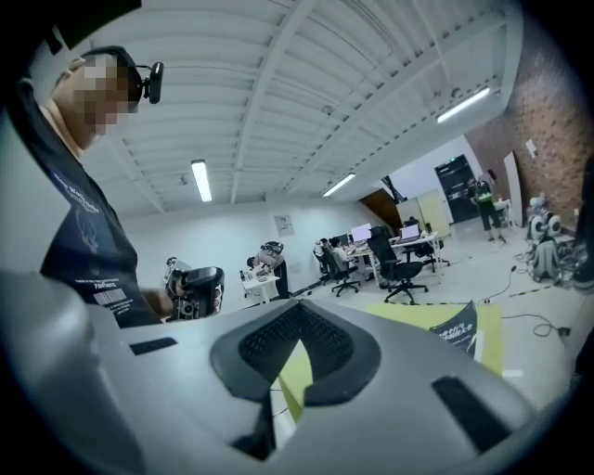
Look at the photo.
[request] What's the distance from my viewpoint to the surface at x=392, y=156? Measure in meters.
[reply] 3.031
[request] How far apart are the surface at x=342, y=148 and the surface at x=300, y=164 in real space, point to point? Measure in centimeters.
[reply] 100.9
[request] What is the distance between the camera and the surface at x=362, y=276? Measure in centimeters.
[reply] 304.3
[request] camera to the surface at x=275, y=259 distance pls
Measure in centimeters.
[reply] 305.1
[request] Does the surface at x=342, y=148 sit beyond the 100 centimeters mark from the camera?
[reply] yes
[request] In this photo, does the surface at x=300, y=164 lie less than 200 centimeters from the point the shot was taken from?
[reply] no
